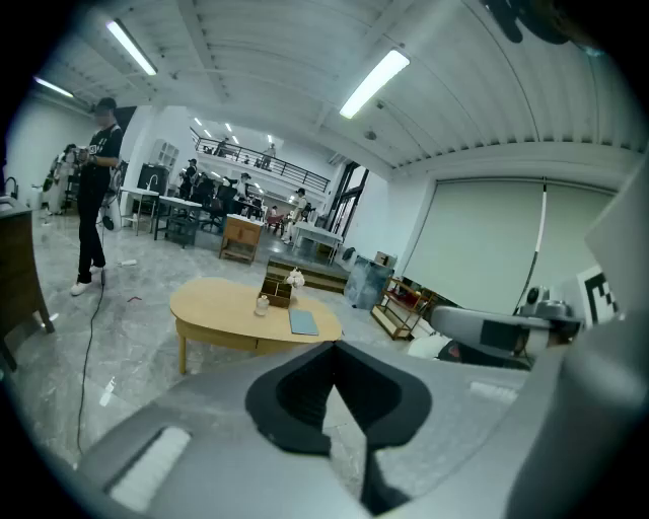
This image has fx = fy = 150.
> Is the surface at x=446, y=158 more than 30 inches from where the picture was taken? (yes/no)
Yes
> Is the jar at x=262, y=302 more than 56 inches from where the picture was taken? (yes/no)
No
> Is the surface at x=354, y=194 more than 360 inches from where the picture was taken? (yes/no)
No
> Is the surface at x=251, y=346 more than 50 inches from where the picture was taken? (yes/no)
No
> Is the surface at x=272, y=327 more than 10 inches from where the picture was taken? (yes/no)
Yes
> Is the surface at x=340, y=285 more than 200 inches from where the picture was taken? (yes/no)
No
